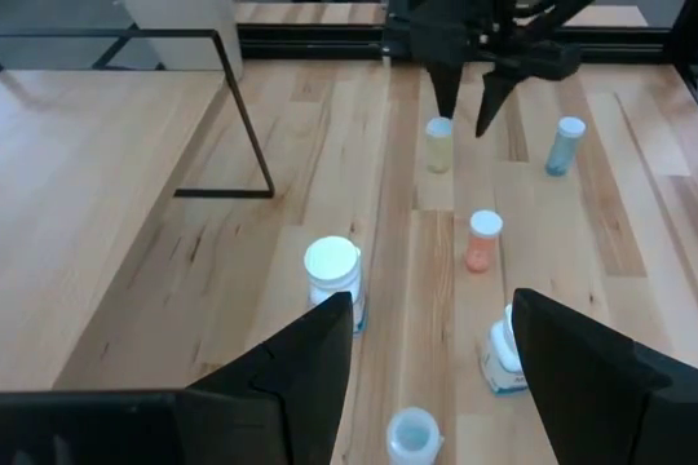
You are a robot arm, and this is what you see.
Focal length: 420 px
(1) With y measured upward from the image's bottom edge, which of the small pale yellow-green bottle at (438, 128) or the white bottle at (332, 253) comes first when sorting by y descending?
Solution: the small pale yellow-green bottle
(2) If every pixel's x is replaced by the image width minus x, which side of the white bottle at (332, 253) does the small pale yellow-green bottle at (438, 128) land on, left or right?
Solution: left
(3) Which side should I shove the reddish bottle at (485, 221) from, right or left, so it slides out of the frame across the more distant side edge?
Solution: right
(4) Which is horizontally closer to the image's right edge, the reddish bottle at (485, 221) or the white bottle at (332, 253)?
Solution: the reddish bottle
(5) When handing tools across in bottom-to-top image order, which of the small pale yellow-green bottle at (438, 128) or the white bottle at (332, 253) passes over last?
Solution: the small pale yellow-green bottle
